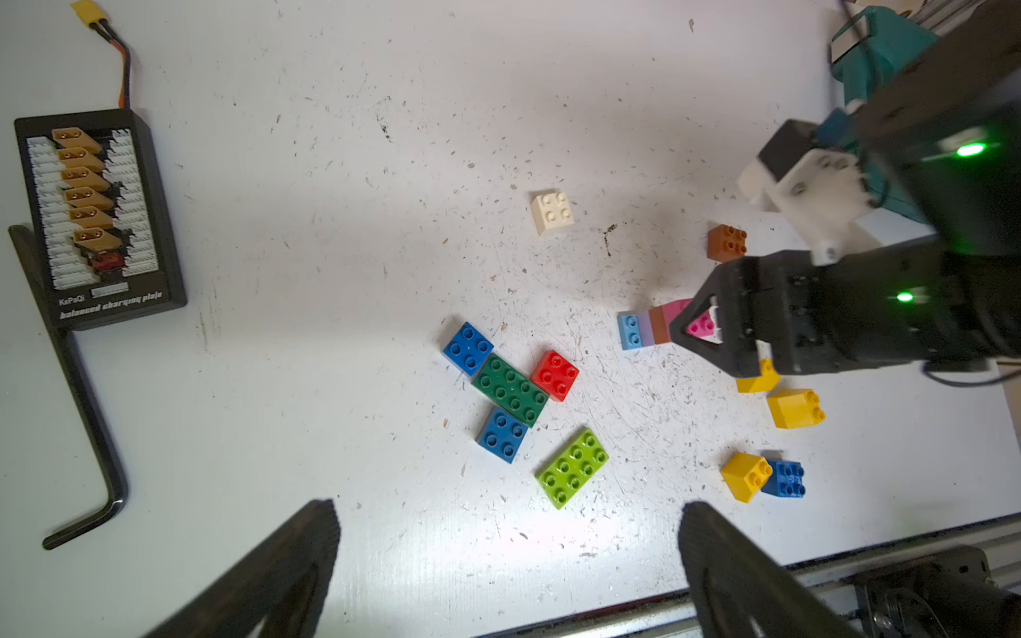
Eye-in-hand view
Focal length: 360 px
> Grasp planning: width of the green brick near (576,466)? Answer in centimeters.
approx. 3.3 centimeters
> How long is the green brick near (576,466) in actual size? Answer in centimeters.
approx. 6.2 centimeters
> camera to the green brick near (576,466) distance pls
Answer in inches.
approx. 12.2 inches
